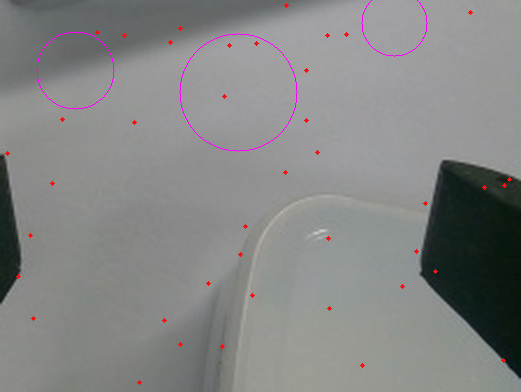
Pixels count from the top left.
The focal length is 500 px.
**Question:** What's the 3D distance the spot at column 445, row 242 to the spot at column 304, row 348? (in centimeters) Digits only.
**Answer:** 11.9

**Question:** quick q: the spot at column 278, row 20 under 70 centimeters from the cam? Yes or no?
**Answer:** Yes

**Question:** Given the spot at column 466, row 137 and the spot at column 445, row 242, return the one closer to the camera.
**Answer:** spot at column 445, row 242

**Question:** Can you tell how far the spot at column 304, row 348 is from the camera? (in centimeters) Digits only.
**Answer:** 20.7

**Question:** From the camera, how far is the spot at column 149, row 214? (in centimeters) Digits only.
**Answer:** 21.0

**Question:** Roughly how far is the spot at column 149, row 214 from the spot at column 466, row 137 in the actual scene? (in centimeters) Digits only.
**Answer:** 17.1

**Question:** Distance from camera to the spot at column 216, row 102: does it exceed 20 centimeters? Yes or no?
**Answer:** Yes

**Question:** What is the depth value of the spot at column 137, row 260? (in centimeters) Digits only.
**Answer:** 20.1

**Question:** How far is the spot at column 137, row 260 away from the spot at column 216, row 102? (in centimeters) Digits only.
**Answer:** 8.6

